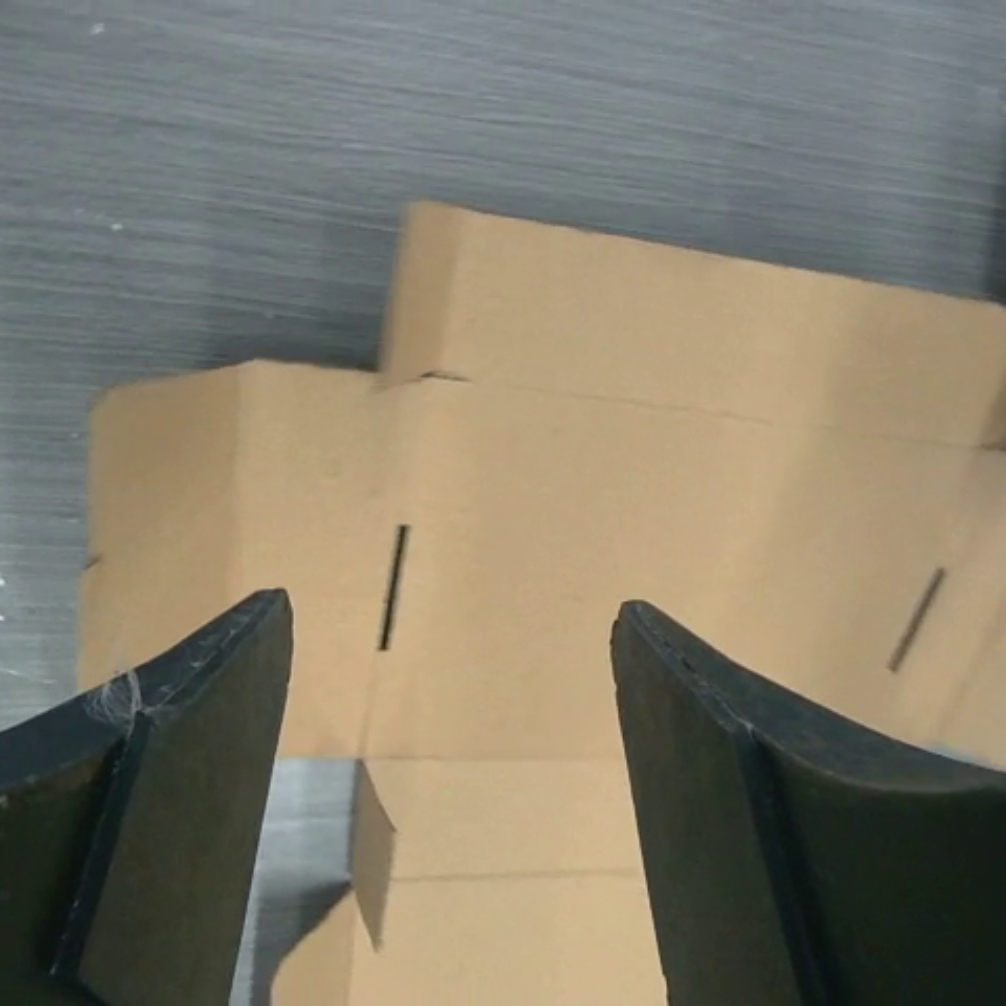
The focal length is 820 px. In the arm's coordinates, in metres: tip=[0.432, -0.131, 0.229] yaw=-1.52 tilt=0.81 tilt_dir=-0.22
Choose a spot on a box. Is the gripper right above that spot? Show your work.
Box: pixel (835, 470)
Spot straight below the gripper: (330, 507)
Error right in the image ~ 0.204 m
Error up in the image ~ 0.013 m
Image right, in the arm's axes = (cos(yaw), sin(yaw)) = (cos(-1.52), sin(-1.52)) = (0.051, -0.999)
Image up, in the arm's axes = (-sin(yaw), cos(yaw)) = (0.999, 0.051)
Move = error right * image right + error up * image up = 0.204 * (0.051, -0.999) + 0.013 * (0.999, 0.051) = (0.023, -0.203) m
New position = tip + move = (0.432, -0.131) + (0.023, -0.203) = (0.455, -0.334) m
Distance to move = sqrt(0.023**2 + (-0.203)**2) = 0.204 m
Lined up (within 0.02 m)? 0.204 >= 0.02, so no
